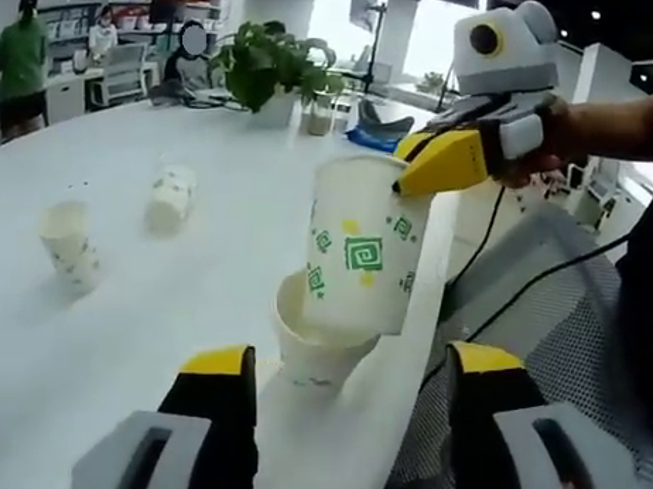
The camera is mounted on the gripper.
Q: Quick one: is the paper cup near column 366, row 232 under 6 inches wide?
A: Yes
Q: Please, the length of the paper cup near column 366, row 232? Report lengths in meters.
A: 0.086 meters
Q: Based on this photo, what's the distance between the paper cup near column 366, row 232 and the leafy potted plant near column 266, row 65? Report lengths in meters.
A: 0.694 meters
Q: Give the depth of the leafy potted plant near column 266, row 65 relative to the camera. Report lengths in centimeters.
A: 68.3 centimeters
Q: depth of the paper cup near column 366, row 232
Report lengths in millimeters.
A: 139 millimeters
